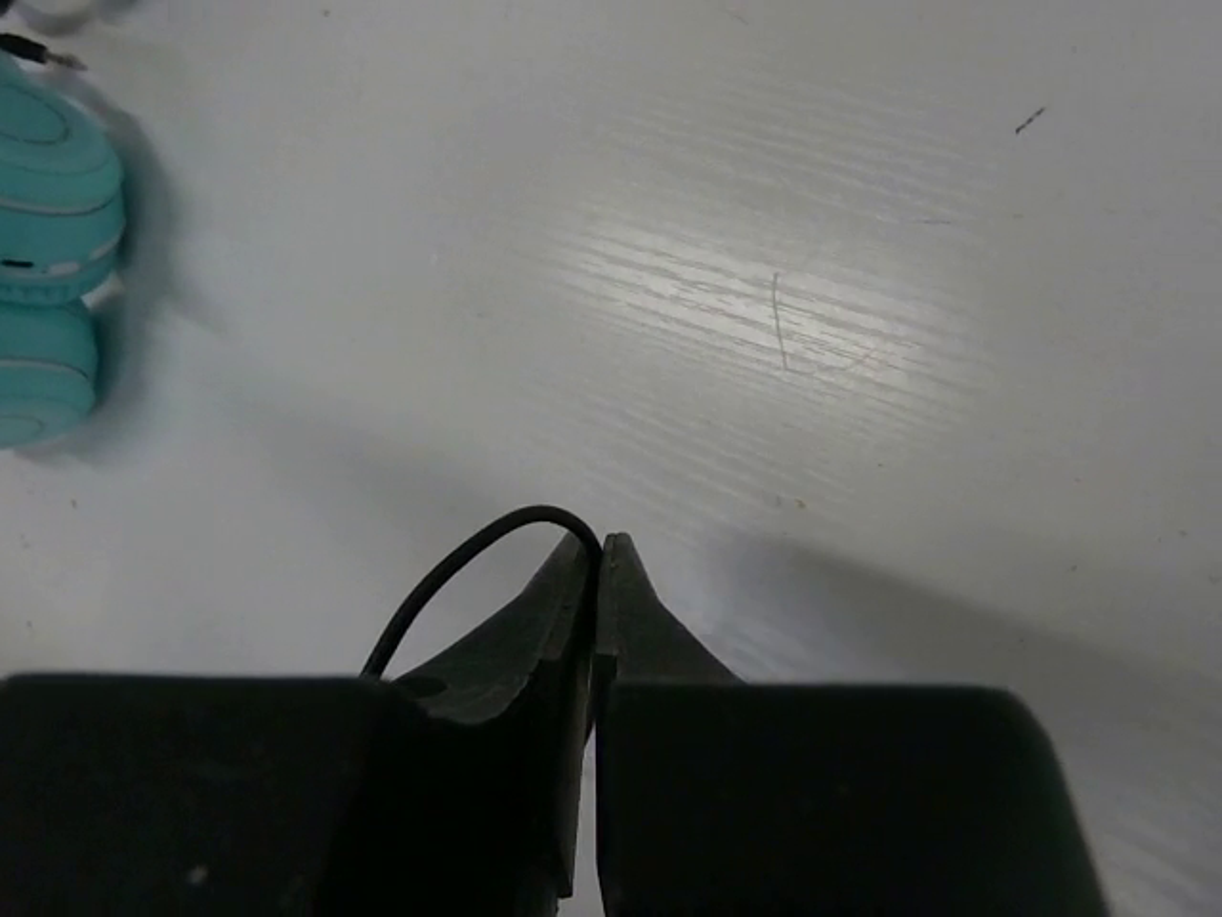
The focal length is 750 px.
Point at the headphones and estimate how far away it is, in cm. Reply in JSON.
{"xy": [62, 172], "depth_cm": 25.5}
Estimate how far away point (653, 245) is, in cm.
18.7
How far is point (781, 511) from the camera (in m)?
0.174
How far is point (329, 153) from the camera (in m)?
0.241
